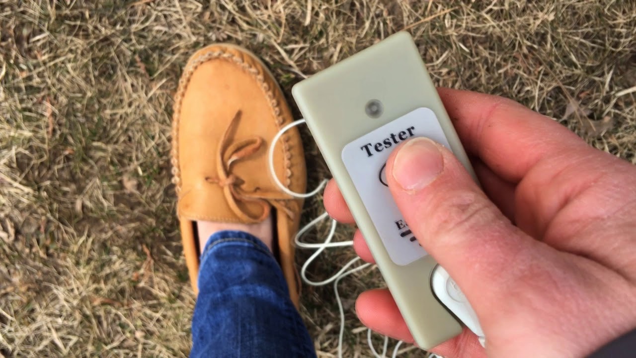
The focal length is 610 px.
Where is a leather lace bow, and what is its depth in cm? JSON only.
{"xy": [237, 183], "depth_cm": 43.0}
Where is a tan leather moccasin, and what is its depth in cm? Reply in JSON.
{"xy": [234, 153], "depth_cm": 42.7}
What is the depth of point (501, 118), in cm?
31.2
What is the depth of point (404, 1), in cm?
42.3
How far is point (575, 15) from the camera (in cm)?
42.3
